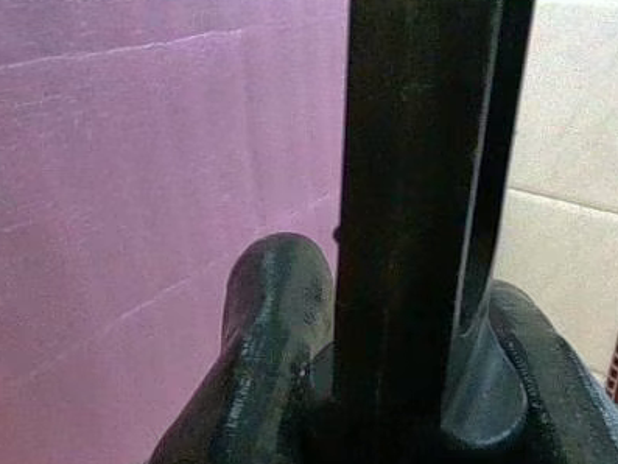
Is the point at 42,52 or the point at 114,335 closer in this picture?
the point at 42,52

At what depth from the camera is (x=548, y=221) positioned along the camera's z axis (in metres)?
0.786

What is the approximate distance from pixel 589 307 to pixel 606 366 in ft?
0.279

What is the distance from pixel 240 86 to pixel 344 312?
45.0 centimetres

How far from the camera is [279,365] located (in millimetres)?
66

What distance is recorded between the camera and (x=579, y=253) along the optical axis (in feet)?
2.529

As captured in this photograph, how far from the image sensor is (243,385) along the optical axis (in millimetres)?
63

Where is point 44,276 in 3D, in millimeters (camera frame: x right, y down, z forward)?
(-158, 27, 389)

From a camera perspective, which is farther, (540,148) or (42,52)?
(540,148)

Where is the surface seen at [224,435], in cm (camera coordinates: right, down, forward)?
(-0.8, 1.9, 5.8)

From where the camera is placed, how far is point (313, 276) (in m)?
0.090

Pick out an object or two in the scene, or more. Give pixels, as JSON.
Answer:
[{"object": "dustpan handle", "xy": [433, 137]}]

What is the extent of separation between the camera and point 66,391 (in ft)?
1.376

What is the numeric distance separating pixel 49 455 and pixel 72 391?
45mm

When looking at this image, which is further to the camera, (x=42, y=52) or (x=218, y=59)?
(x=218, y=59)

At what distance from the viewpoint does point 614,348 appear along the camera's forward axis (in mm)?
785

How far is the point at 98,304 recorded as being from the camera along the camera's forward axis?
42.4cm

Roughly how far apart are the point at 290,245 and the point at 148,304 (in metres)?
0.380
